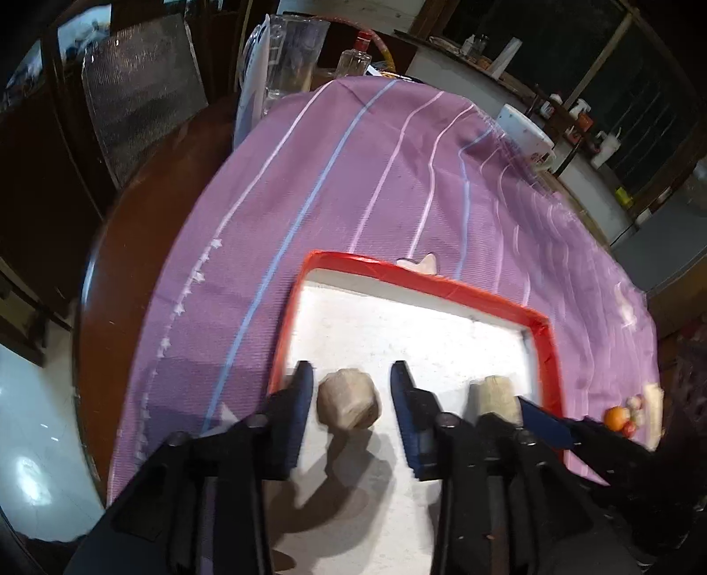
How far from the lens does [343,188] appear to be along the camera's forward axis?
18.9 cm

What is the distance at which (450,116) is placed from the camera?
25.2 centimetres

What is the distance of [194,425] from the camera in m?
0.11

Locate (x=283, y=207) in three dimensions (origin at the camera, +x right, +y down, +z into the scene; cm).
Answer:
(-4.6, -6.1, 17.2)

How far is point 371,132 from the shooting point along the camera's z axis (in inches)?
7.80

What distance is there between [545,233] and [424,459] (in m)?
0.39

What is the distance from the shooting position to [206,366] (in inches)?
4.93

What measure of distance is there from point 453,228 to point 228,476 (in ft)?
0.73

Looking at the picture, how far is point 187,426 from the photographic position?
0.361ft

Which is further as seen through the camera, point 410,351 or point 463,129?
point 463,129

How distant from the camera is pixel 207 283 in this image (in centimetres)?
14.1

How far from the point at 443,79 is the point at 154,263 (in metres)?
1.54

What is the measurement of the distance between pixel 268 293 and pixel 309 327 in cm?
3.1

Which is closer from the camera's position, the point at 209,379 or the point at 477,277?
the point at 209,379

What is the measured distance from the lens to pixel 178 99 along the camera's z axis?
32.1cm

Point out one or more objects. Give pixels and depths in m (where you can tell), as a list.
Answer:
- pale stubby chunk (349, 406): 0.114 m
- orange fruit (617, 418)

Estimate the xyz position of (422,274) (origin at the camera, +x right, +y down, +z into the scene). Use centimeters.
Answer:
(4.2, -1.3, 15.7)
